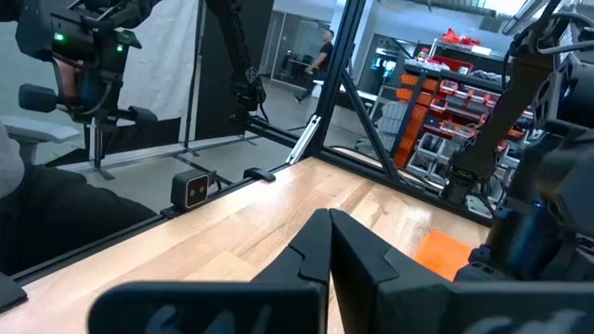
Query: Work out which of the point at (561, 111) and the point at (194, 77) is closer to the camera.
Result: The point at (561, 111)
Query: Which is the far one, the point at (390, 198) or the point at (288, 148)?
Result: The point at (288, 148)
Query: Tell which is farther away: the point at (217, 120) or the point at (423, 245).
Result: The point at (217, 120)
Query: Is the point at (561, 43) more distant from the camera than 10 in?
Result: Yes
